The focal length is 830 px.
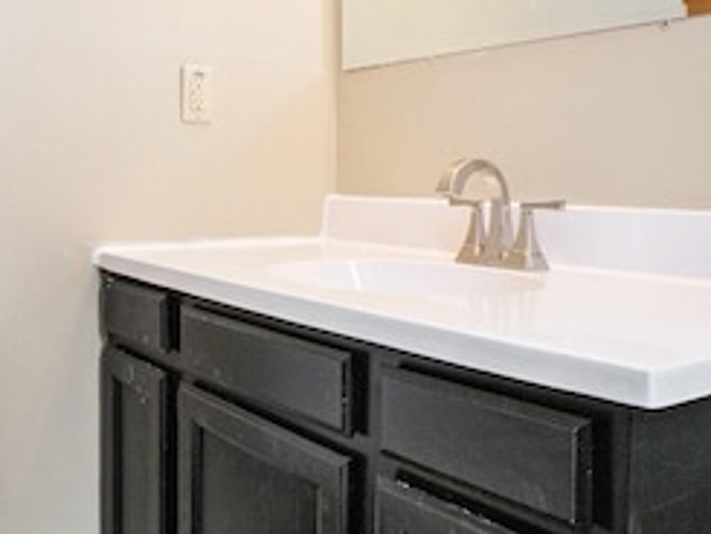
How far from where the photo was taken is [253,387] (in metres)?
1.23

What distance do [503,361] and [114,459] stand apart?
1024 mm

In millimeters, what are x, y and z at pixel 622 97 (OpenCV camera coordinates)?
(406, -276, 1430)

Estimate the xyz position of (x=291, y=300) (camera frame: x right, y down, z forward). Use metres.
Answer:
(-0.09, 0.04, 1.11)

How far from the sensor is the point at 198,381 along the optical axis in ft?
4.50

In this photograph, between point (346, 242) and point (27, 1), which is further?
point (346, 242)

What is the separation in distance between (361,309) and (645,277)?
1.81ft

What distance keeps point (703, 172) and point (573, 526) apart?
684 mm

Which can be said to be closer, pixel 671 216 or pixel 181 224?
pixel 671 216

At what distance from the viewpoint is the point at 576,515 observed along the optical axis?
2.78 ft

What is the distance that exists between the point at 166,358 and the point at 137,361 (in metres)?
0.12

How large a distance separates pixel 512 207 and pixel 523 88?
0.74ft

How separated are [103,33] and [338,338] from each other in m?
0.88

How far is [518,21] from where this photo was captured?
1.56 m

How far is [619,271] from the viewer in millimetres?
1432

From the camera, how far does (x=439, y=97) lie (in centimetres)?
171

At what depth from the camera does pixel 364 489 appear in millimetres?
1080

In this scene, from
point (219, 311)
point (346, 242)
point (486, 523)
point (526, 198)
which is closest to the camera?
point (486, 523)

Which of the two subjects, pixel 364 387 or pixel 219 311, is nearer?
pixel 364 387

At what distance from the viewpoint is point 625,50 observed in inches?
55.8

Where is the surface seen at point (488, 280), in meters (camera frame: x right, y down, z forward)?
(0.20, 0.01, 1.45)

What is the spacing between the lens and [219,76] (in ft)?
5.74

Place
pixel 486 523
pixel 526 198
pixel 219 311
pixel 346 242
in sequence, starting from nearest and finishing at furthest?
pixel 486 523 < pixel 219 311 < pixel 526 198 < pixel 346 242
